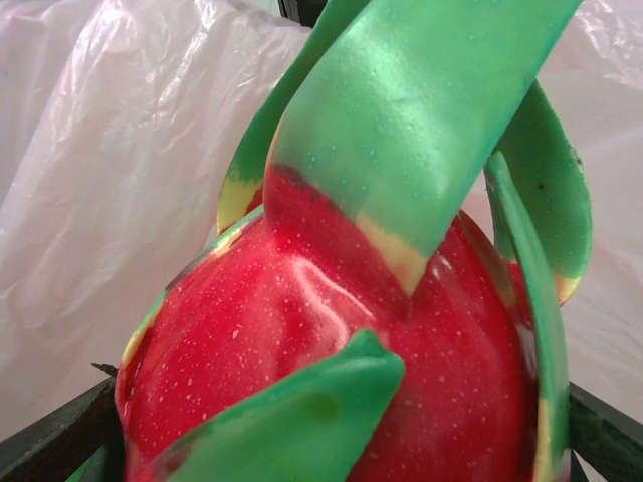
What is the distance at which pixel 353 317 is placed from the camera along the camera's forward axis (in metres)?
0.065

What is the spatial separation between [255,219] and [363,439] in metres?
0.045

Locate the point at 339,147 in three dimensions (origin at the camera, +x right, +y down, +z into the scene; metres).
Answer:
(0.002, -0.015, 0.062)

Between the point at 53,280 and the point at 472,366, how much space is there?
420 mm

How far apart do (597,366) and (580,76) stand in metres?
0.365

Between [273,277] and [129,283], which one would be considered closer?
[273,277]

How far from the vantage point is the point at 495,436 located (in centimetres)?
6.5

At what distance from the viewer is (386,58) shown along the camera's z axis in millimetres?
61

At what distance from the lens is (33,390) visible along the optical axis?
0.285 meters

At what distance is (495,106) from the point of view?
0.058 meters

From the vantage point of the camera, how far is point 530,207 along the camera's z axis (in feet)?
0.285

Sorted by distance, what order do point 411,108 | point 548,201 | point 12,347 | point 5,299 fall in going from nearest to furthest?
point 411,108 < point 548,201 < point 12,347 < point 5,299

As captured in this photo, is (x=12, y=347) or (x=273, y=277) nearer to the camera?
(x=273, y=277)

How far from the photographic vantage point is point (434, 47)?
6.0 centimetres

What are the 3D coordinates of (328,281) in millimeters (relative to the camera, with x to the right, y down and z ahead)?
(0, 7, 68)

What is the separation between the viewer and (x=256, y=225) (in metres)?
0.078

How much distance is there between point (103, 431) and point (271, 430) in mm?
41
